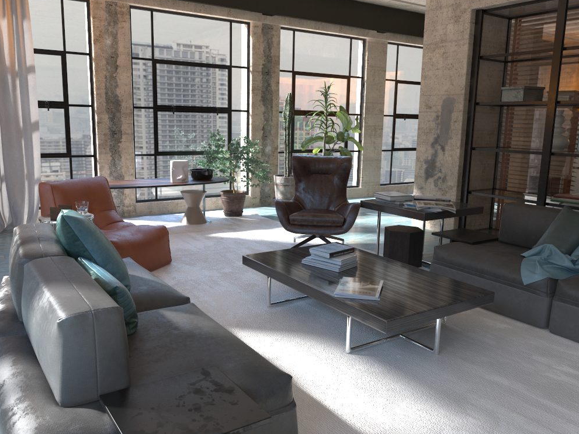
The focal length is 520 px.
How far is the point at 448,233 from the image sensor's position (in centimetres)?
439

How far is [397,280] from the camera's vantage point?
3.29 m

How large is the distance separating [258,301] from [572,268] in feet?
7.00

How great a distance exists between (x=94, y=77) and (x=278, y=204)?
10.4ft

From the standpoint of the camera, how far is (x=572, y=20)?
5.53 m

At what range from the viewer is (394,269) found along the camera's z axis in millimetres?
3543

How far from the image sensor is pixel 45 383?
183cm

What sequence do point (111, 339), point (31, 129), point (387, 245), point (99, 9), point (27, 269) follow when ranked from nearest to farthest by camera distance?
point (111, 339), point (27, 269), point (387, 245), point (31, 129), point (99, 9)

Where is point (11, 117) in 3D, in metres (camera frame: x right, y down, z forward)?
(-3.09, -1.11, 5.76)

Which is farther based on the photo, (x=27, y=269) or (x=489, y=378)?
(x=489, y=378)

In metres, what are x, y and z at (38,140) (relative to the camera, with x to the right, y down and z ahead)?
(-2.90, -0.89, 5.99)

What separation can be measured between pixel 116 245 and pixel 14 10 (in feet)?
11.3

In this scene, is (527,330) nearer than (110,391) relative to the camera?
No

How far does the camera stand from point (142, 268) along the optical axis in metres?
3.27

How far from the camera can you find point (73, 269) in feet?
6.94

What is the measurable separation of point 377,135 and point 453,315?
19.8ft

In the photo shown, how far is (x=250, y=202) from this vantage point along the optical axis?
26.1ft

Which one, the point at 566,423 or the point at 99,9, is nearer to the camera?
the point at 566,423

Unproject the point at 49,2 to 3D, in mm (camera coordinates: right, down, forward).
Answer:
(-2807, -2512, 6062)

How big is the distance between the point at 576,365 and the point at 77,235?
275 centimetres

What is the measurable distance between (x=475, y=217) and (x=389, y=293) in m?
3.79

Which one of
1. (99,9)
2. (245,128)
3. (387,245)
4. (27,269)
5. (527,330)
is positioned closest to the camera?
(27,269)

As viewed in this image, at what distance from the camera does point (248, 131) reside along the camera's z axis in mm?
7788
